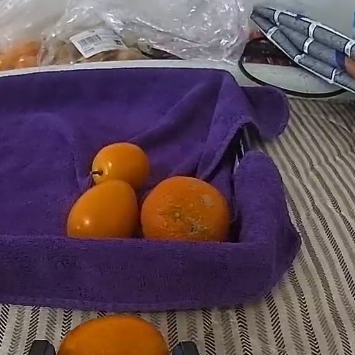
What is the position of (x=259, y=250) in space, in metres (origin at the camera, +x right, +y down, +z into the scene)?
(0.034, 0.029, 0.158)

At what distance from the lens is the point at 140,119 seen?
0.300m

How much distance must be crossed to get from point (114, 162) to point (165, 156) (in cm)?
5.4

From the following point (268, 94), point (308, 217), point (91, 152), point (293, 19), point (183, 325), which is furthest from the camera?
point (293, 19)

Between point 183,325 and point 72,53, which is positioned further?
point 72,53

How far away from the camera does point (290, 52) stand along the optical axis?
360mm

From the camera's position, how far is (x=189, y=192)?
7.12 inches

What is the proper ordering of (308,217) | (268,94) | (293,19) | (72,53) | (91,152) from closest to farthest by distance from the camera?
1. (308,217)
2. (91,152)
3. (268,94)
4. (293,19)
5. (72,53)

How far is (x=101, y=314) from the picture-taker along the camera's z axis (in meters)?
0.169

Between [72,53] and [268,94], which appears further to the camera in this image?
[72,53]

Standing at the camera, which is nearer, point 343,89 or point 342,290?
point 342,290

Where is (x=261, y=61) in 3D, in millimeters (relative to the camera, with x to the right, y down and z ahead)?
(87, -119, 386)

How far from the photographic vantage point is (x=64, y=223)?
0.688 ft

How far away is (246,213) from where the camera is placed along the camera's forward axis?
187 millimetres

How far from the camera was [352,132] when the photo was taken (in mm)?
328

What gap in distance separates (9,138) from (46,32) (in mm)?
188

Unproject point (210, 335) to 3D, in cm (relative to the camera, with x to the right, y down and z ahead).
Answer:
(1.6, 6.7, 16.1)

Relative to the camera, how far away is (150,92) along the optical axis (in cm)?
31.6

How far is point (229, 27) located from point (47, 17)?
214mm

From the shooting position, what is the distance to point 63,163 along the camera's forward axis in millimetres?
257

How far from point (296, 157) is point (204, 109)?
0.076m

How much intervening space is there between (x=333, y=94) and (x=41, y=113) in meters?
0.248

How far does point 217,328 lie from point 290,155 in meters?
0.160
